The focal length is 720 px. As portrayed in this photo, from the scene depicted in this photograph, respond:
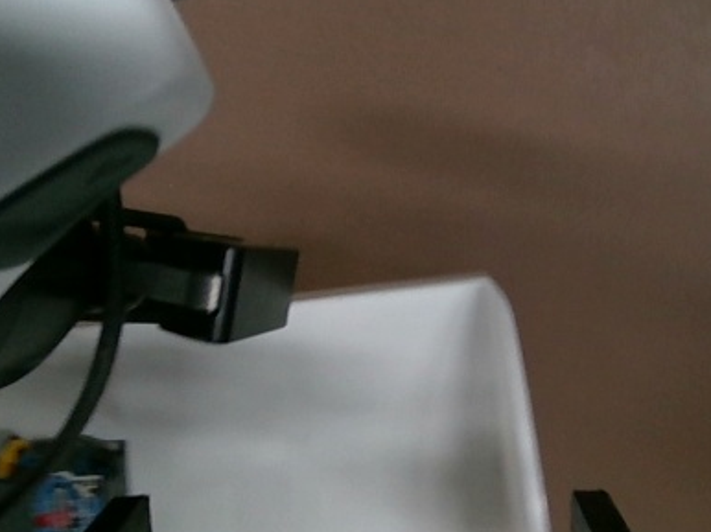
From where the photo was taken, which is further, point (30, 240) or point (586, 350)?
point (586, 350)

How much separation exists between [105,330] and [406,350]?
5.00 inches

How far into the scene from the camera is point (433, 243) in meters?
0.48

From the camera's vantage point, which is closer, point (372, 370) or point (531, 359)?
point (372, 370)

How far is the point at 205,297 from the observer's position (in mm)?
169

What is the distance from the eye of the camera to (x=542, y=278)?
480mm

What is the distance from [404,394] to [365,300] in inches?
1.66

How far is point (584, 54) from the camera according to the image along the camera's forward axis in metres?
0.44

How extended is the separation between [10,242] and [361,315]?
6.68 inches

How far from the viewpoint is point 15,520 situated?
26.3 centimetres

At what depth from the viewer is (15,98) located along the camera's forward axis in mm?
89

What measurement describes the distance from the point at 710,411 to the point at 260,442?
14.48 inches

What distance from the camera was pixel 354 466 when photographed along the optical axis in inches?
11.13

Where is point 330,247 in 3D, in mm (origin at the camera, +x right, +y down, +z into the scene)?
(-16, -12, 478)

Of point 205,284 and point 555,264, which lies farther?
point 555,264

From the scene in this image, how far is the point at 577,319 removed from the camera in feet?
1.60

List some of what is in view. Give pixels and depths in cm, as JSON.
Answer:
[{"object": "drawer floor", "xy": [350, 429], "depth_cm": 27.9}]

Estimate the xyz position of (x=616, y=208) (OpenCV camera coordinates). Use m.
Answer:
(0.176, -0.038, 0.467)
